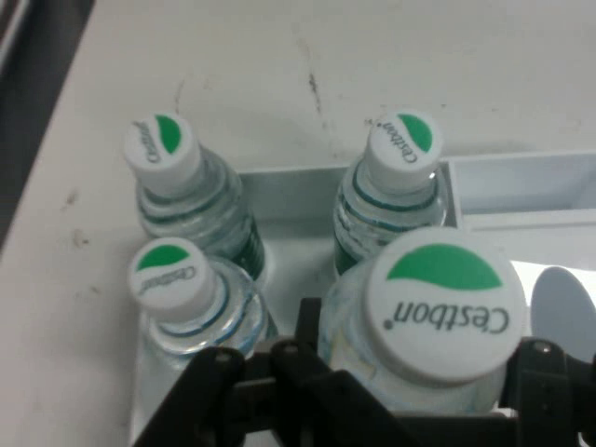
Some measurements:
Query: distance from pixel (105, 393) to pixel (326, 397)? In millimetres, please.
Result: 340 mm
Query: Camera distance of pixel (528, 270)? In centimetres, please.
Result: 34.1 cm
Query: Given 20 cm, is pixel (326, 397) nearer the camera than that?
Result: yes
